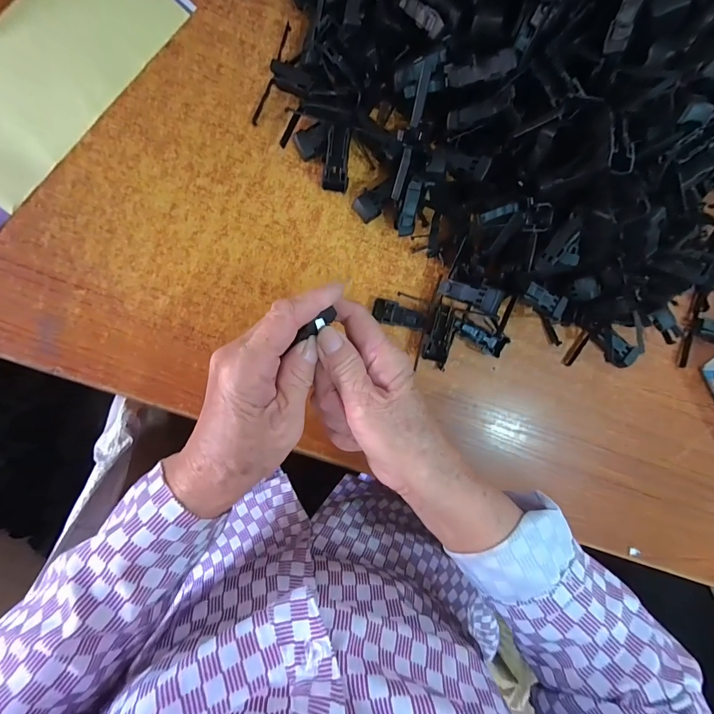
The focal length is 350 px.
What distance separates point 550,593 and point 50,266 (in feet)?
1.366

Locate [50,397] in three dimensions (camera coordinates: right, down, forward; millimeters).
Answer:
(-430, 57, 490)

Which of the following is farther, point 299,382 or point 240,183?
point 240,183

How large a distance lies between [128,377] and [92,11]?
0.911 feet

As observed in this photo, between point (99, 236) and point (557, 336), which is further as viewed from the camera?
point (557, 336)

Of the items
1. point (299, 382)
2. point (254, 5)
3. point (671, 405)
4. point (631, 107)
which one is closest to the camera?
point (299, 382)

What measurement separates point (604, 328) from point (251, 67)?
37.3 centimetres

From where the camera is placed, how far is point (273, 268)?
0.972 ft

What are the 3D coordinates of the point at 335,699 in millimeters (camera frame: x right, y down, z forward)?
(-11, 172, 177)

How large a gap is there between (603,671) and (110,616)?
29.1 centimetres

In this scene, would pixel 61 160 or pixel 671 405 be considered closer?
pixel 61 160

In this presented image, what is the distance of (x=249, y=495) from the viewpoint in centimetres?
35.2

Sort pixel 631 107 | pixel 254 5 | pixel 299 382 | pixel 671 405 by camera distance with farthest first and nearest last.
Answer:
pixel 671 405 > pixel 254 5 > pixel 631 107 > pixel 299 382

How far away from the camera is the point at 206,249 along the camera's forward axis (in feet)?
0.943

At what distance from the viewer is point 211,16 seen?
28.2cm

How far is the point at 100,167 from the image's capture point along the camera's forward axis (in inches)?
10.73

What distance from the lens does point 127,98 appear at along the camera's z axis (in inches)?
10.81

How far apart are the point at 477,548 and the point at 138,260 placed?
324 millimetres

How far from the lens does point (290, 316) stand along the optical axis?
195 millimetres

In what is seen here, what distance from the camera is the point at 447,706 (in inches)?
7.06

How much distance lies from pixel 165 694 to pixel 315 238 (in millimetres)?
308

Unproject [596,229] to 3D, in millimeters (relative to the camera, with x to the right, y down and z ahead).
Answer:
(188, -100, 282)

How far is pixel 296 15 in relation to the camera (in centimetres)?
29.5
